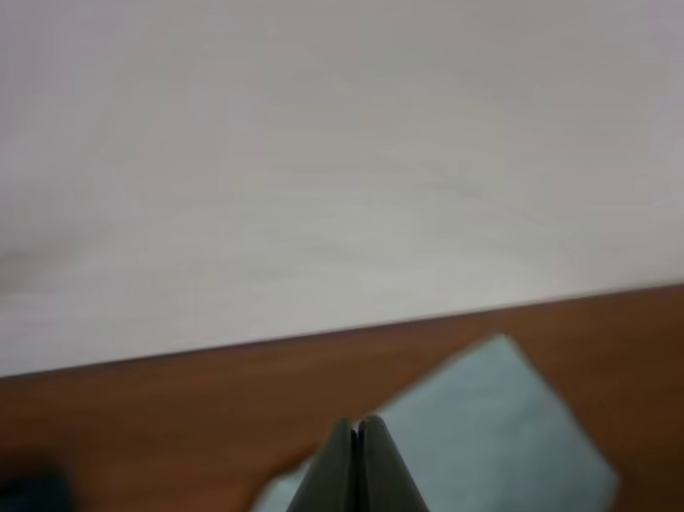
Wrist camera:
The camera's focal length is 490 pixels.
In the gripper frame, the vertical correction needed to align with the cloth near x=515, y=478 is 0.266m down.
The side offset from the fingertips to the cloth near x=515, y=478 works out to 0.130m to the right.
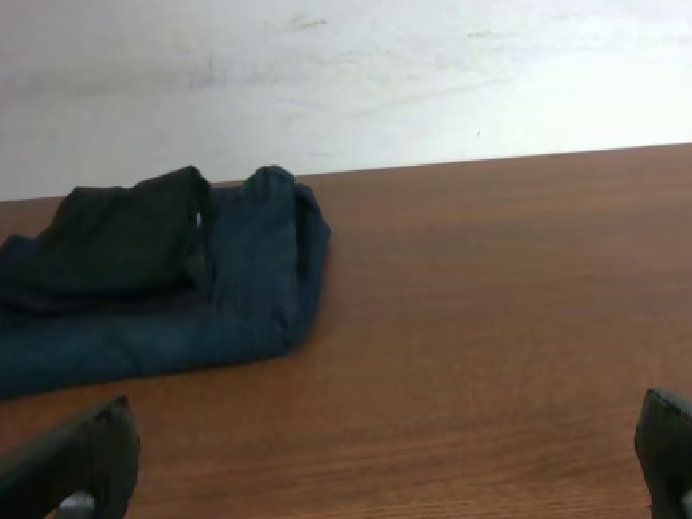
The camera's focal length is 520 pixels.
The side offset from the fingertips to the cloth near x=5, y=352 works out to 0.242m to the left.
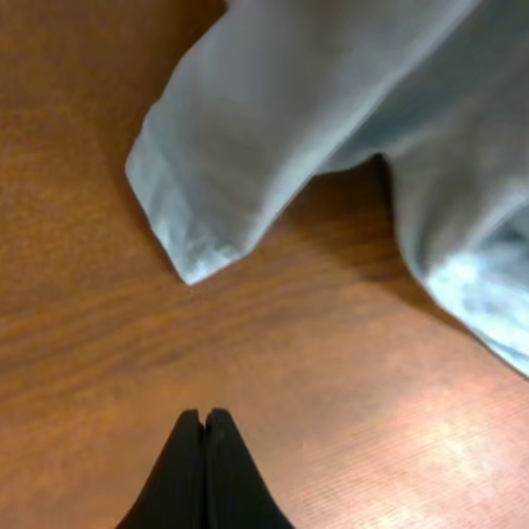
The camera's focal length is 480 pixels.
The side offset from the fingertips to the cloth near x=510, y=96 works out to 0.085m to the right.
